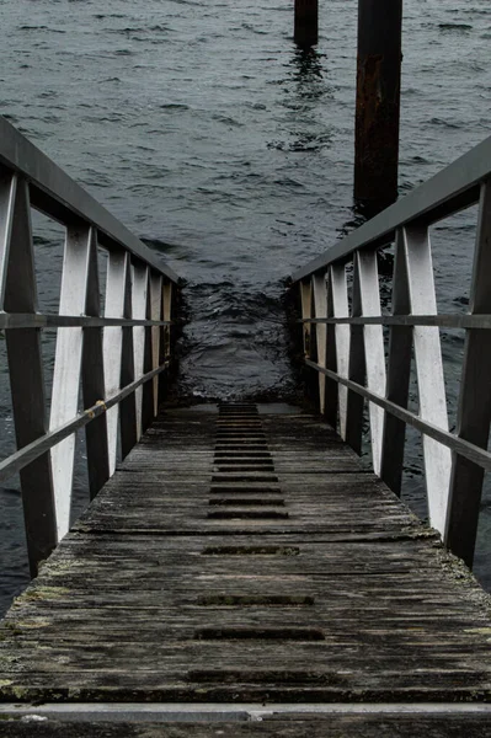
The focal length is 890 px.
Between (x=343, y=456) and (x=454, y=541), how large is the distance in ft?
6.11

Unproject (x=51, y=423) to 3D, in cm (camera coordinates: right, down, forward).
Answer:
(-66, 19, 302)

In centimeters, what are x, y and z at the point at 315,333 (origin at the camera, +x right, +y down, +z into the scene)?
(63, -31, 794)

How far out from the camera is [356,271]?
4.54m

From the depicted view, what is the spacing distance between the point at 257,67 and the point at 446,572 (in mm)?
19909

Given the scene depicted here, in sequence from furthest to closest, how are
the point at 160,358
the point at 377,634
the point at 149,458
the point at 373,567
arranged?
the point at 160,358 > the point at 149,458 > the point at 373,567 > the point at 377,634

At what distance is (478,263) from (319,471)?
1.90 meters

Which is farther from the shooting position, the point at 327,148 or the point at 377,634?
the point at 327,148

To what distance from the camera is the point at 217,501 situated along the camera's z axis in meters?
3.18

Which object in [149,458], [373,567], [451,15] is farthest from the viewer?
[451,15]

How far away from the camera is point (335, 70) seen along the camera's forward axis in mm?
19766

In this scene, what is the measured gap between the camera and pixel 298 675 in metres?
1.59

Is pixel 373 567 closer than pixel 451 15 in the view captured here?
Yes

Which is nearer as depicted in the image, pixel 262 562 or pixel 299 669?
pixel 299 669

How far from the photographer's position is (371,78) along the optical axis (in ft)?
36.9

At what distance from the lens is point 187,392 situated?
837 centimetres

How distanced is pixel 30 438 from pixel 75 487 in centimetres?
325

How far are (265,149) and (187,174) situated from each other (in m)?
1.88

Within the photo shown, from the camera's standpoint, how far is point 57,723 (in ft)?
4.57

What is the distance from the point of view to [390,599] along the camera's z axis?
2.04m

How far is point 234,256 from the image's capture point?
1098 cm

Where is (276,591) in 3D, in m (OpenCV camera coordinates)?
(0.07, 0.53, 2.11)

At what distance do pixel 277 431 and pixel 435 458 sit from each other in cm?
294
